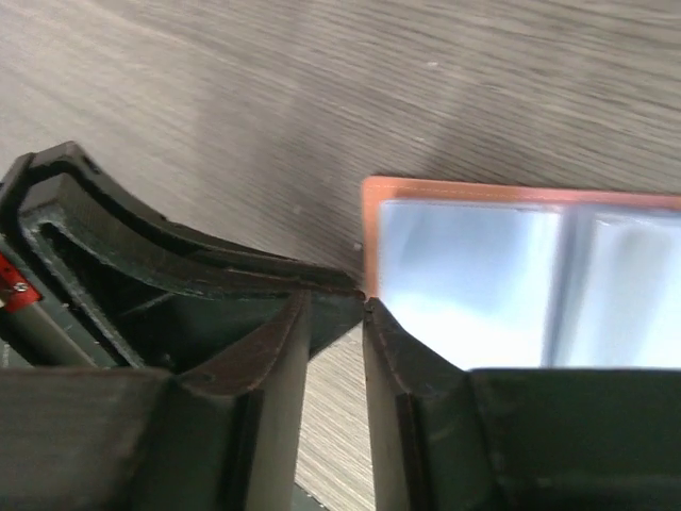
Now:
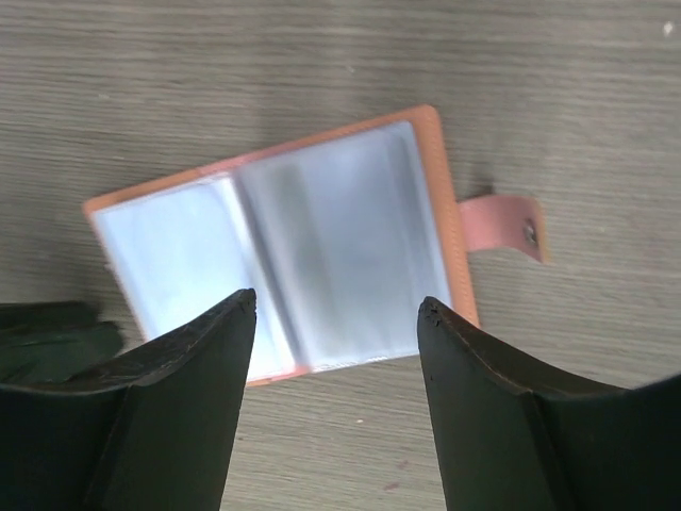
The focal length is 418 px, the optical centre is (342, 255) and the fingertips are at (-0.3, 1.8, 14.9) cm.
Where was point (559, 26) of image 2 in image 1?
out of view
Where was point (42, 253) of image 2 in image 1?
[296, 208]
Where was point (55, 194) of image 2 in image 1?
[333, 154]
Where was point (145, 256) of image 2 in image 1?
[412, 259]
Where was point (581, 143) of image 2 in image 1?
out of view
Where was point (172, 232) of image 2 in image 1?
[457, 248]
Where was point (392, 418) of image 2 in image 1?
out of view
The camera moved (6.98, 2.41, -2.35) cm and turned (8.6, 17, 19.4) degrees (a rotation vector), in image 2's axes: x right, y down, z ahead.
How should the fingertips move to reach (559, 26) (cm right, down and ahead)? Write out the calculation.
Same point in image 1: out of view, so can't triangulate
Estimated depth ~ 14.8 cm
Right of the camera = (x - centre x) * depth / focal length = (559 - 342) * 14.8 / 418 = 7.7 cm
Down from the camera = (y - centre y) * depth / focal length = (26 - 255) * 14.8 / 418 = -8.1 cm
Offset = (right, down, depth) - fingertips = (7.7, -8.1, 14.8) - (-0.3, 1.8, 14.9) = (8.0, -9.9, -0.1) cm
If I closed now, would that point be between the fingertips? no
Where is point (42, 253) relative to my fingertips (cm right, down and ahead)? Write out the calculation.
Same point in image 1: (296, 208)
Lens distortion: small
Corrected for the turn = (296, 208) rotated by (-8.6, -17, -19.4) degrees = (161, 310)
Parallax in x = 161 - 42 = 119 px
Pixels from centre = 161 - 342 = -181 px
Depth = (focal length * move right - pixels from centre * move ahead) / parallax = (418 * 6.98 - (-181) * (-2.35)) / 119 = (2917.64 - 425.35) / 119 = 2492.29 / 119 = 20.9 cm
Right of the camera ~ -15.2 cm
Down from the camera ~ -0.1 cm
Offset = (right, down, depth) - fingertips = (-15.2, -0.1, 20.9) - (-0.3, 1.8, 14.9) = (-14.9, -1.9, 6.0) cm
If I closed now, would that point be between the fingertips? no
